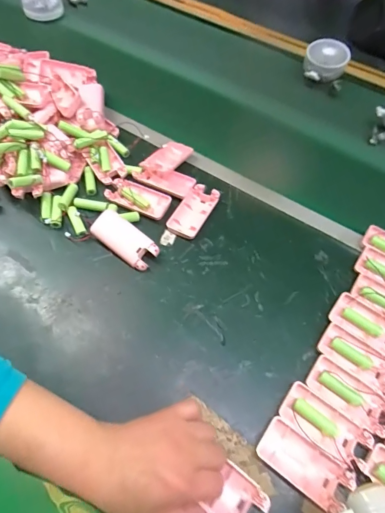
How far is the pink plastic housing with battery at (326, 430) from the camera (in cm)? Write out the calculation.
Opposite edges: (291, 386), (372, 447)
Real size ~ 10.9 cm
Size in the image = sqrt((372 - 291)**2 + (447 - 386)**2) = 101 px
Focal length ~ 340 px
Depth = focal length * real size / size in the image = 340 * 10.9 / 101 = 36.7 cm
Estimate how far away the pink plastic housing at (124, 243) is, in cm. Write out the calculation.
Opposite edges: (92, 223), (148, 267)
Real size ~ 9.7 cm
Size in the image = sqrt((148 - 92)**2 + (267 - 223)**2) = 71 px
Depth = focal length * real size / size in the image = 340 * 9.7 / 71 = 46.5 cm
